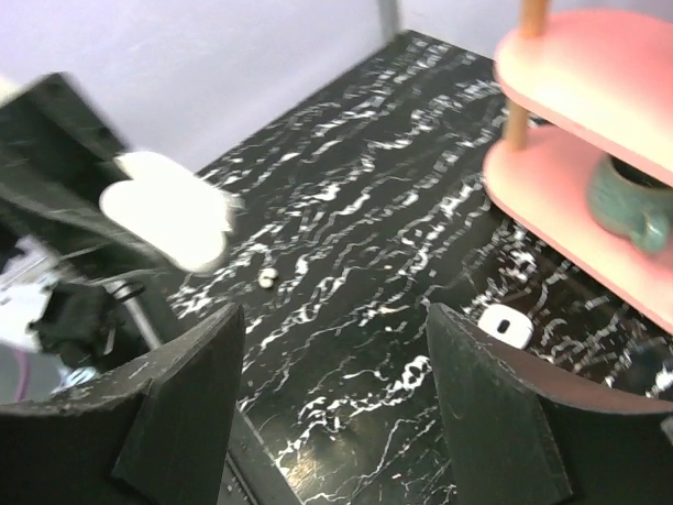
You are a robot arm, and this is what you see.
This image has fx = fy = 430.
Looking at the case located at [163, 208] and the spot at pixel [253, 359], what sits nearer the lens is the case located at [163, 208].
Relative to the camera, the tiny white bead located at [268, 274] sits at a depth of 61 cm.
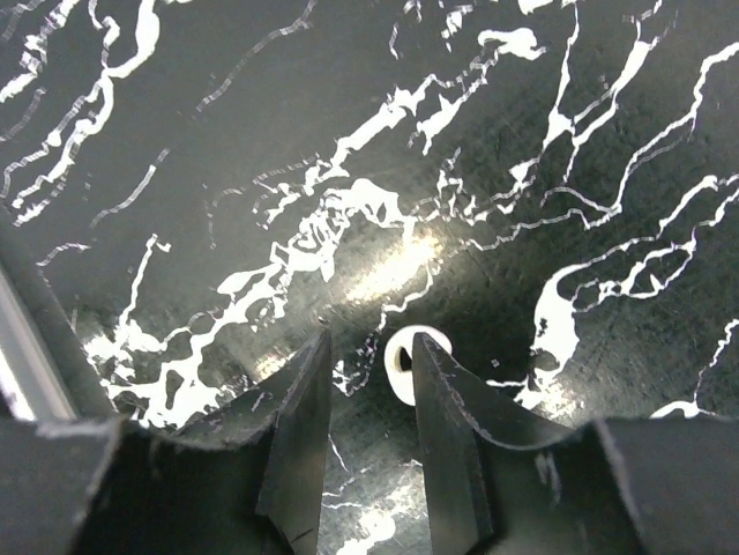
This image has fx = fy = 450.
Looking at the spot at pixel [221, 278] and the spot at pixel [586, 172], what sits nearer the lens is the spot at pixel [586, 172].
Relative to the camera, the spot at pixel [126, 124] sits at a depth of 21 cm.
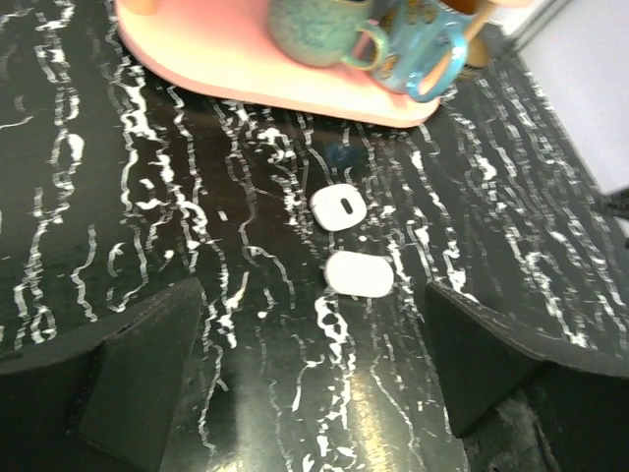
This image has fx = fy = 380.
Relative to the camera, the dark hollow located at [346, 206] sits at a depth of 37 cm.
